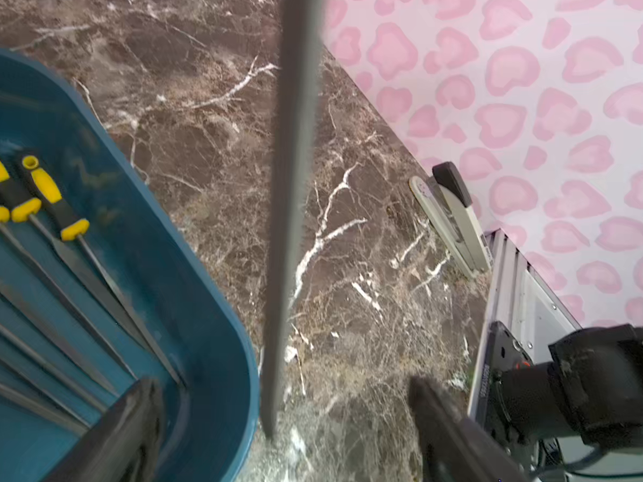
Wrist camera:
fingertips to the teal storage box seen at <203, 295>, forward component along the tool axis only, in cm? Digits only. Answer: 9.7
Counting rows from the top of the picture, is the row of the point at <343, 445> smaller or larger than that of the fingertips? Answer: larger
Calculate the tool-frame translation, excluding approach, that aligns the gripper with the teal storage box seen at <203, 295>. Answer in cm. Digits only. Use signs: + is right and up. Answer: (-4.6, -5.4)
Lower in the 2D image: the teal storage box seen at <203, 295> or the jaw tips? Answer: the jaw tips
